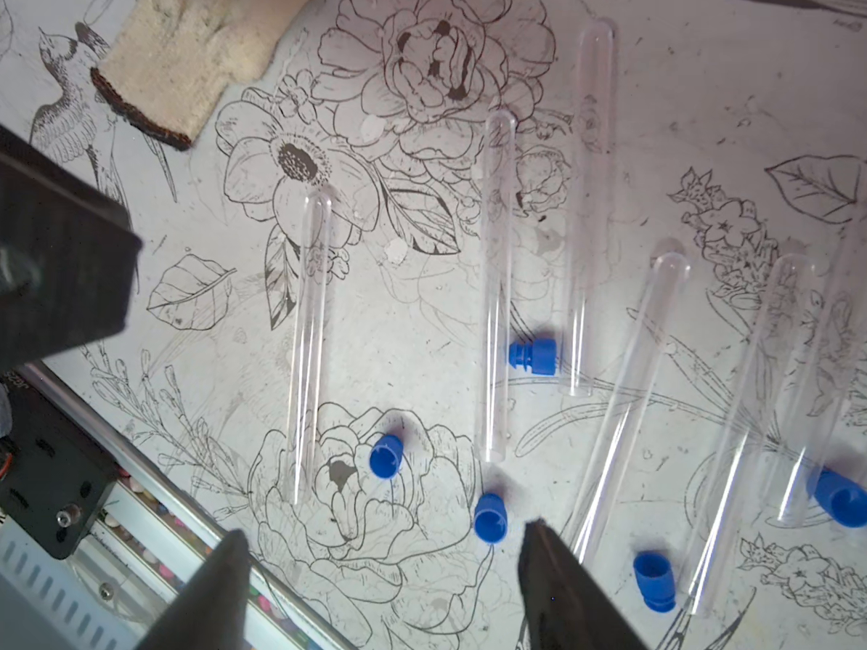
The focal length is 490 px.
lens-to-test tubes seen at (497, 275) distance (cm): 22.9
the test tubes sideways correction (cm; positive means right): 5.0
